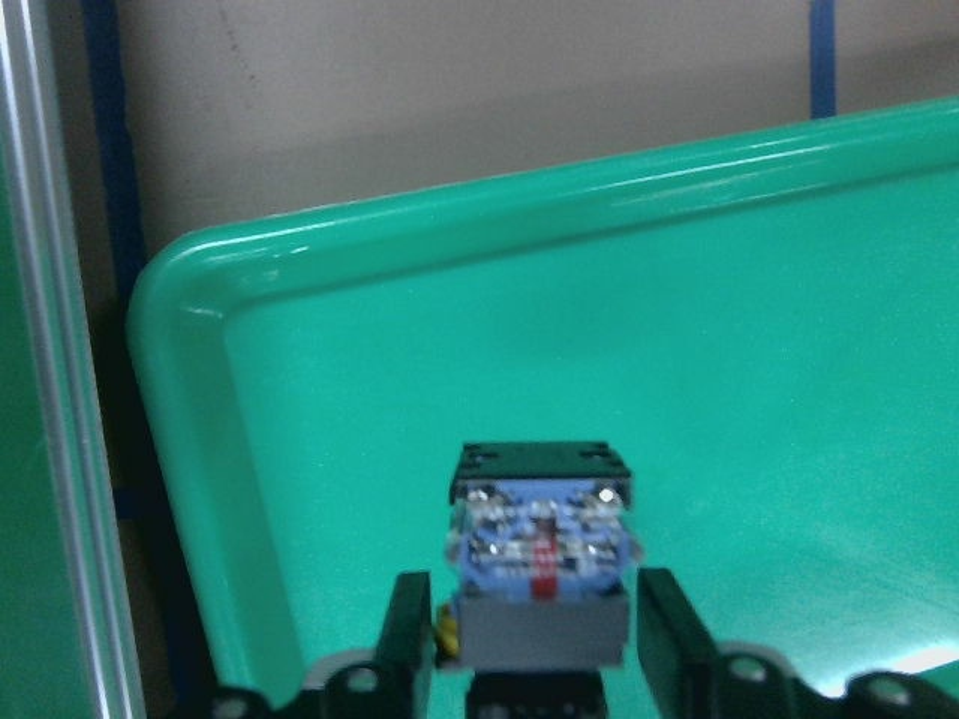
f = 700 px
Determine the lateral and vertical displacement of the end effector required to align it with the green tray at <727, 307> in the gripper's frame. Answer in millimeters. 74 millimeters right and 66 millimeters up
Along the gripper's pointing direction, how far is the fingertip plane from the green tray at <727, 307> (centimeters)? about 9.4 centimeters
